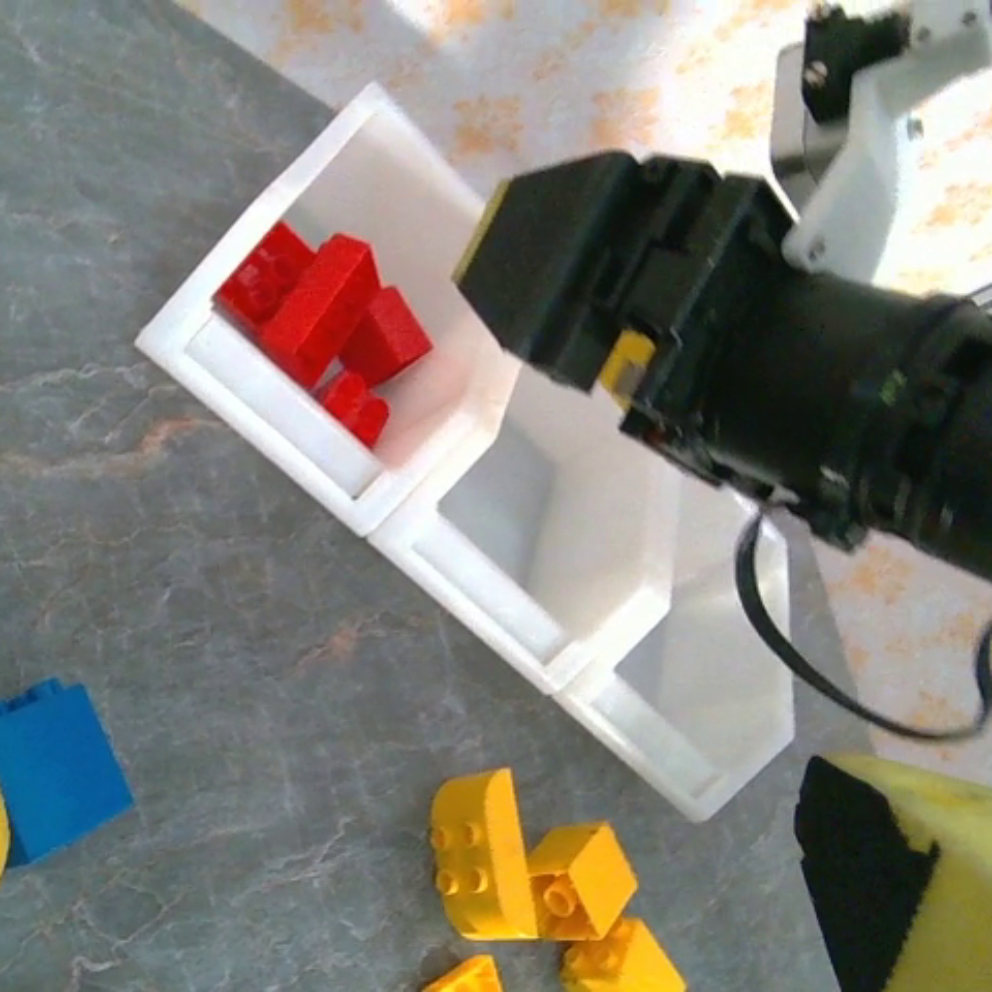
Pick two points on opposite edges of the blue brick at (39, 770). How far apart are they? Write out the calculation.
True size ≈ 4.3 cm
Edge pixels: (4, 700), (75, 840)
Size in the image = √((75 − 4)² + (840 − 700)²) = 157 px
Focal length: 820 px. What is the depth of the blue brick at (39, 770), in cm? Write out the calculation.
Distance from the camera = focal length × true size ÷ size in the image = 820 × 4.3 ÷ 157 = 22.5 cm
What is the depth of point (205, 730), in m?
0.29
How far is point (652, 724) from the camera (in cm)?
39.5
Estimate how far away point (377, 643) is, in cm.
35.7
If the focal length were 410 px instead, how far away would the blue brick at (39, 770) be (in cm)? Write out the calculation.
Distance from the camera = focal length × true size ÷ size in the image = 410 × 4.3 ÷ 157 = 11.2 cm
